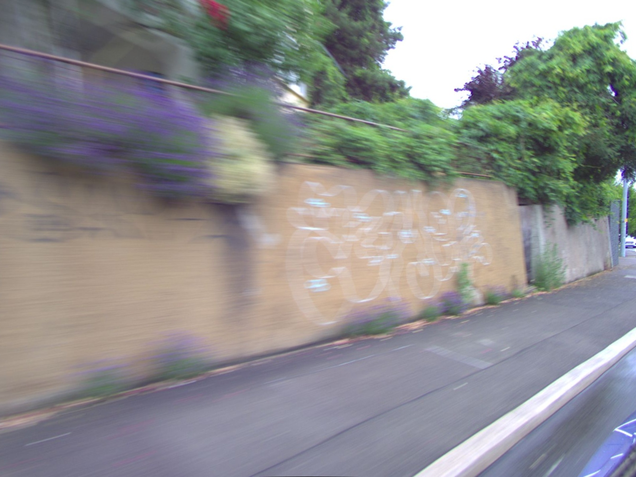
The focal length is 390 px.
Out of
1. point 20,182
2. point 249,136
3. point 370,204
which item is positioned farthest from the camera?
point 370,204

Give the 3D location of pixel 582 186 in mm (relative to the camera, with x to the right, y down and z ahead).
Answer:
(7767, -1483, 11721)

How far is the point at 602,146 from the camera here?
10.4 m

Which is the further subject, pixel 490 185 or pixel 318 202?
pixel 490 185

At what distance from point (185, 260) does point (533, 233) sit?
9134 mm

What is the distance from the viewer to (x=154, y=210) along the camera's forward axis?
11.7 ft

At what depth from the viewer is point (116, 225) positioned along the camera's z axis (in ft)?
11.0

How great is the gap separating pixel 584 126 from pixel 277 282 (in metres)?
8.89

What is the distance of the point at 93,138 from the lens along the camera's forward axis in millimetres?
3044

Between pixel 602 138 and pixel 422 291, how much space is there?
771cm

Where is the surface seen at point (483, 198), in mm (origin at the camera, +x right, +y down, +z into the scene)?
(3305, -776, 7935)

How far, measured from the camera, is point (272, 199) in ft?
14.7

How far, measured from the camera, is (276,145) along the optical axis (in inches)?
166

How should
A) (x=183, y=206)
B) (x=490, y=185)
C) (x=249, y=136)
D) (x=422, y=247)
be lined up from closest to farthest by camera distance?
(x=183, y=206)
(x=249, y=136)
(x=422, y=247)
(x=490, y=185)

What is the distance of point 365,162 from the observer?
5707 mm

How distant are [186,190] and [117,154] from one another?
0.62 m

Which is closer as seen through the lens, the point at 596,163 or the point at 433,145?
the point at 433,145

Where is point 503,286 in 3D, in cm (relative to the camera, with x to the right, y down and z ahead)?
(364, 91, 782)

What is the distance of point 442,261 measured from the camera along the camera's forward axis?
679 cm

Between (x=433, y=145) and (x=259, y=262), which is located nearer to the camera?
(x=259, y=262)

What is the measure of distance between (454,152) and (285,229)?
4.85 meters

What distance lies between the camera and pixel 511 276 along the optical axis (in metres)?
8.55

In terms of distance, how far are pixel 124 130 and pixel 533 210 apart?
9.69 meters
